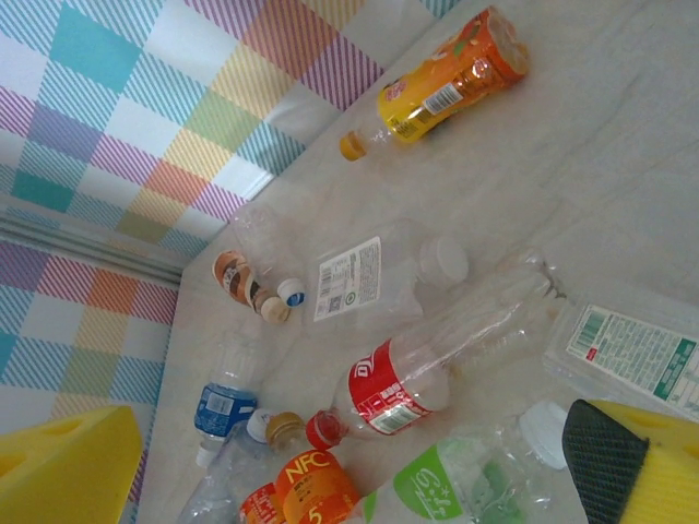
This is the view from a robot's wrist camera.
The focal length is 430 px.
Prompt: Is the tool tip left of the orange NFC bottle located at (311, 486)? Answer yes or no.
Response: No

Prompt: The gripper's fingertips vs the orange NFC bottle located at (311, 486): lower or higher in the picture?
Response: Higher

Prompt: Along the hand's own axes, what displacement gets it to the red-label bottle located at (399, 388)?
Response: Right by 34 millimeters, down by 130 millimeters, forward by 154 millimeters

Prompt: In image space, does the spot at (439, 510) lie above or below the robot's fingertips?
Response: Below

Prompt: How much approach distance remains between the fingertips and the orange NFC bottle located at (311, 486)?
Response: 150 millimeters

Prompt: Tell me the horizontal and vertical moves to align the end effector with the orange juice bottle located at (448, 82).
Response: Right by 86 millimeters, up by 50 millimeters

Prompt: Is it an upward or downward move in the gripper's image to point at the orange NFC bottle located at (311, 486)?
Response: Down

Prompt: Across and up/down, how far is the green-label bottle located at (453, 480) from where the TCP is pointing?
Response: Right by 58 millimeters, down by 139 millimeters

